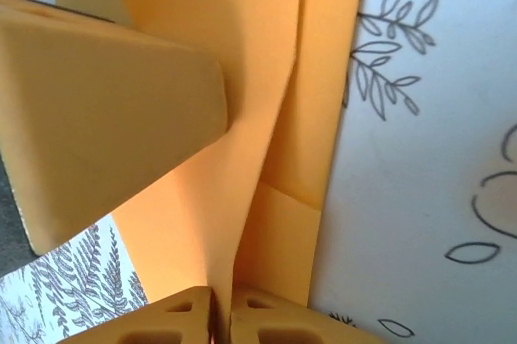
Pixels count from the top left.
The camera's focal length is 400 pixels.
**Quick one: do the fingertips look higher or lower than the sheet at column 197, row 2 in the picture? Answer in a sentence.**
The fingertips are lower in the picture.

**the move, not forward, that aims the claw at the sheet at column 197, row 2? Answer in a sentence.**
Go 5 mm to the left and 66 mm up.

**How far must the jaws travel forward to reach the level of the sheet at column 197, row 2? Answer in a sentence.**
That'd be 15 mm.

